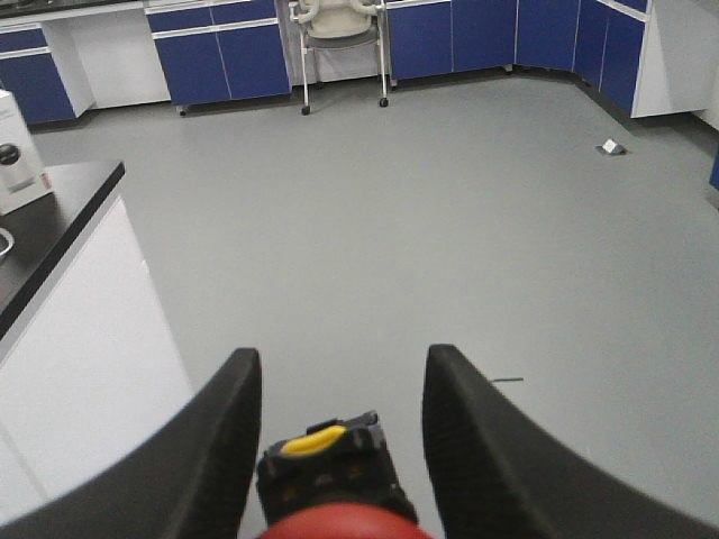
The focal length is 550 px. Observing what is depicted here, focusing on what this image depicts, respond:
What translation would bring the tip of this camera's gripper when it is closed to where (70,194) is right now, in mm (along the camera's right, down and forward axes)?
(-468, -117, 831)

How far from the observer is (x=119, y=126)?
145.25 inches

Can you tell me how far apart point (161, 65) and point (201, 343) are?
94.53 inches

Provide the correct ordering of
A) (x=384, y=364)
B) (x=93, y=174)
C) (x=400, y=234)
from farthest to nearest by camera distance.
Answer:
1. (x=400, y=234)
2. (x=384, y=364)
3. (x=93, y=174)

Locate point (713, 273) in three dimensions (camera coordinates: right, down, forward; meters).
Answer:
(1.145, 0.085, 1.732)

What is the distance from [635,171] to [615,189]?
194 mm

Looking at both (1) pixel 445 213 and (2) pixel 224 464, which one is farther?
(1) pixel 445 213

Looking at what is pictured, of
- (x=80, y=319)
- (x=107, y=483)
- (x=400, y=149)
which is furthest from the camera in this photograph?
(x=400, y=149)

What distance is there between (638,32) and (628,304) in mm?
1455

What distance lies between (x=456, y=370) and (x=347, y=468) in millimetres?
30

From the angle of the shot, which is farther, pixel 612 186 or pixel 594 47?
pixel 594 47

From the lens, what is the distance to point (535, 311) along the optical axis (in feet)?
5.512

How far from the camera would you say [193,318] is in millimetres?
1855

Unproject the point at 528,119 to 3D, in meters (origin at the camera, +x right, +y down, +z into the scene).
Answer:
(0.969, -0.668, 2.937)

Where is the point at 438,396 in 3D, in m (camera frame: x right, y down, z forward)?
(0.018, 0.029, 0.105)

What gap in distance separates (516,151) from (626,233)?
0.799m

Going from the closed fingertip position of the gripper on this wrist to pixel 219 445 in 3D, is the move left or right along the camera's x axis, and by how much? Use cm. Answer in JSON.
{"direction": "left", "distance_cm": 1.8}

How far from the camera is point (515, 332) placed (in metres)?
1.614

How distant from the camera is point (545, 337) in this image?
158.2 cm

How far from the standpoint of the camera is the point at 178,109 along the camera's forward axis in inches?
150.48

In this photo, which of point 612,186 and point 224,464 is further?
point 612,186

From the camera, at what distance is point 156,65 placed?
3.813m

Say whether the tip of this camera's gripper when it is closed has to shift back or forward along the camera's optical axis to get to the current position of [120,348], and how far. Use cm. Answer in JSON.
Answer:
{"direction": "forward", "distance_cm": 88.7}

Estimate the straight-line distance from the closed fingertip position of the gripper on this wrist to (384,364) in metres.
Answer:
1.481

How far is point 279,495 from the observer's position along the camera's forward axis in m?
0.108

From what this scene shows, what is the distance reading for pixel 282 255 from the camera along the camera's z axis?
210.9 centimetres

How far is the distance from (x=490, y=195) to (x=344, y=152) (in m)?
0.884
